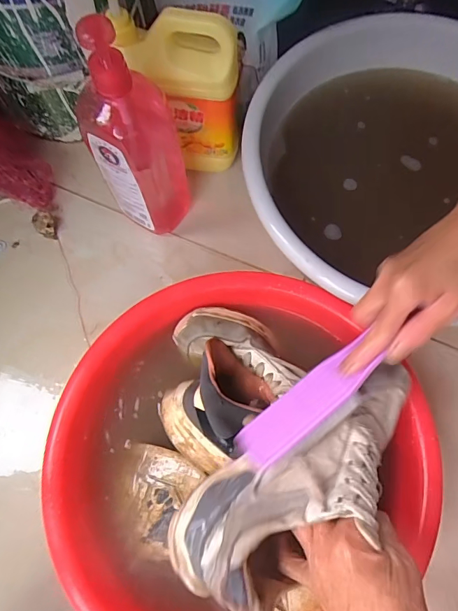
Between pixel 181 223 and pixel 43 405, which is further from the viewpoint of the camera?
pixel 181 223

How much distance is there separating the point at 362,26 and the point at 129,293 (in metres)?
0.45

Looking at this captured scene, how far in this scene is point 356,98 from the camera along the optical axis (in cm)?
55.6

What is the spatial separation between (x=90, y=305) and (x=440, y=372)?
46.8cm

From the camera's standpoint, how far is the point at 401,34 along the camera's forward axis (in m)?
0.54

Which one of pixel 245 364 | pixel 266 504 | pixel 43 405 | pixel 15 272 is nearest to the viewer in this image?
pixel 266 504

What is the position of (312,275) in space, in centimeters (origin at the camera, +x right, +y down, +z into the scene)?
(8.7, -3.1, 44.0)

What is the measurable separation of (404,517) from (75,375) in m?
0.35

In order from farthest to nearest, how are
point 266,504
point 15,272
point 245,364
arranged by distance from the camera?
1. point 15,272
2. point 245,364
3. point 266,504

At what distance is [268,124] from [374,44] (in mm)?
165

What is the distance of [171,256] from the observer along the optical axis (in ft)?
1.97

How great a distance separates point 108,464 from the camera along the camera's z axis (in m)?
0.42

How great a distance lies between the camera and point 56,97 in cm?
57.4

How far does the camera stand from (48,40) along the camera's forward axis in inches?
19.71

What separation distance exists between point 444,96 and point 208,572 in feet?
1.99

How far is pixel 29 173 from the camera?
0.57 m

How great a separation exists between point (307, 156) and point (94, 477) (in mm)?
458

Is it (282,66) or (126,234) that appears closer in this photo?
(282,66)

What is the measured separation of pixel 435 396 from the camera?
52.5cm

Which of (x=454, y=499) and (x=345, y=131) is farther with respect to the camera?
(x=345, y=131)

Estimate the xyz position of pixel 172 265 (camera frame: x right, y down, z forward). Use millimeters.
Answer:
(-79, -55, 594)

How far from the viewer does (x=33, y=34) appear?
0.49 meters

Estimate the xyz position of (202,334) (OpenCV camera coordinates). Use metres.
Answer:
(-0.029, 0.032, 0.457)
